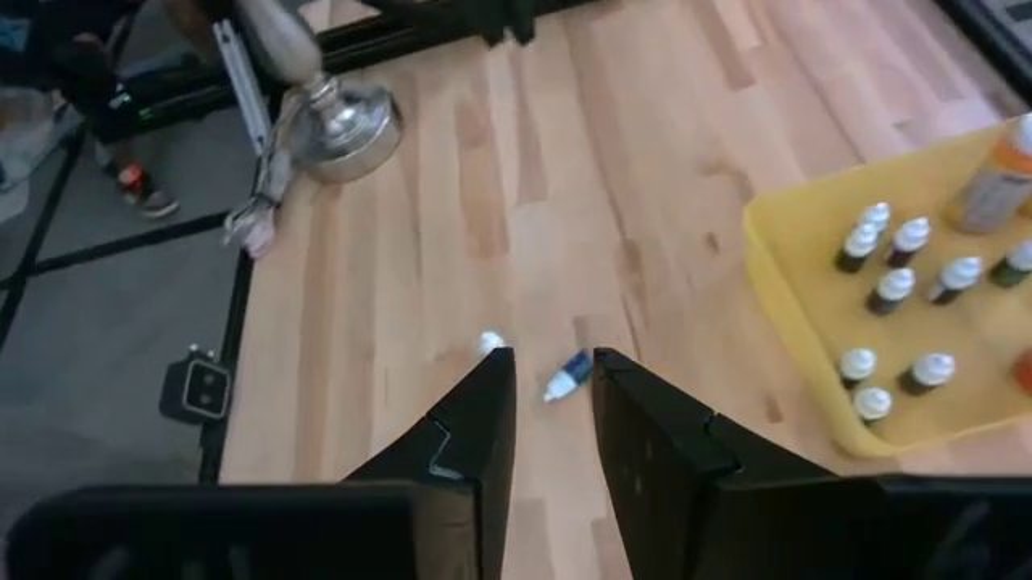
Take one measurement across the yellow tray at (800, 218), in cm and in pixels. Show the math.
Actual size ≈ 19.0 cm
Edge pixels: (867, 166), (945, 437)
Size in pixels = √((945 − 867)² + (437 − 166)²) = 282 px
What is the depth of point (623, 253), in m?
0.46
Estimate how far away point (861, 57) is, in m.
0.50
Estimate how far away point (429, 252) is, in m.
0.51
